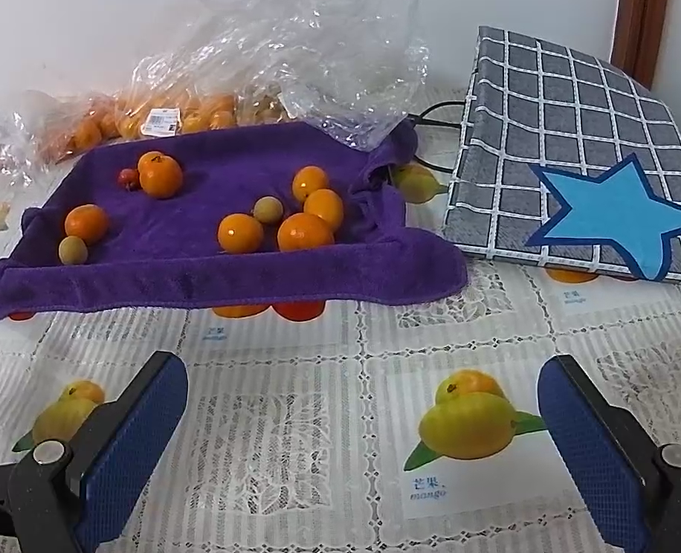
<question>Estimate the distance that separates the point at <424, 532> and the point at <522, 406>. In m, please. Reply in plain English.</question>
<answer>Measured point to point, the point at <424, 532> and the point at <522, 406> are 0.093 meters apart.</answer>
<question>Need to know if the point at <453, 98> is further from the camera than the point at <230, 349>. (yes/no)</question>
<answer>Yes</answer>
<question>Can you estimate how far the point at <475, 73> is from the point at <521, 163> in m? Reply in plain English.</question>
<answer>Going straight from the point at <521, 163> to the point at <475, 73> covers 0.141 meters.</answer>
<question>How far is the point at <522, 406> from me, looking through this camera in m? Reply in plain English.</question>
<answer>Seen from the camera, the point at <522, 406> lies at a depth of 0.243 meters.</answer>
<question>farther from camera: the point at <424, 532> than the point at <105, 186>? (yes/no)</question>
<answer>No</answer>
